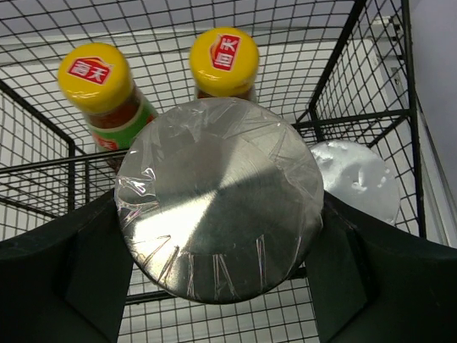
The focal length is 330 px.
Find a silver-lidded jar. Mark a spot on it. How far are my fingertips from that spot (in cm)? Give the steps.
Where the fingertips would meet: at (217, 185), depth ≈ 14.9 cm
Silver-lidded jar: at (219, 190), depth ≈ 10.0 cm
Forward = object depth - fingertip depth = 10.0 - 14.9 = -4.9 cm
Right of the fingertips ≈ 0.0 cm
Down from the fingertips ≈ -0.5 cm
Distance = √(forward² + right² + down²) = √((-4.9)² + 0.0² + (-0.5)²) = 4.9 cm
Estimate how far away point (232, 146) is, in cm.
10.4
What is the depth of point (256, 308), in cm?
31.3
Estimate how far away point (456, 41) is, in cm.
36.5
